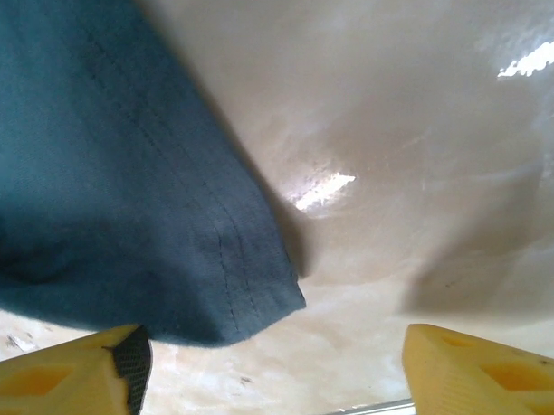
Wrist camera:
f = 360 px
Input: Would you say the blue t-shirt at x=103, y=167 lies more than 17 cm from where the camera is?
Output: no
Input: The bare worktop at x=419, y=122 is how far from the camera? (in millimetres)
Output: Roughly 68 mm.
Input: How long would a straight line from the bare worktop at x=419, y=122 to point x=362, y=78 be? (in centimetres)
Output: Somewhere around 1.4 cm.
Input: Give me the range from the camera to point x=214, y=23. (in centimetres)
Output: That's 6.6 cm.
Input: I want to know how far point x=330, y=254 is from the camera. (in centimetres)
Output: I'd say 9.3 cm.
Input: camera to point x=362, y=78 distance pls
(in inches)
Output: The camera is 2.6 in from point x=362, y=78.
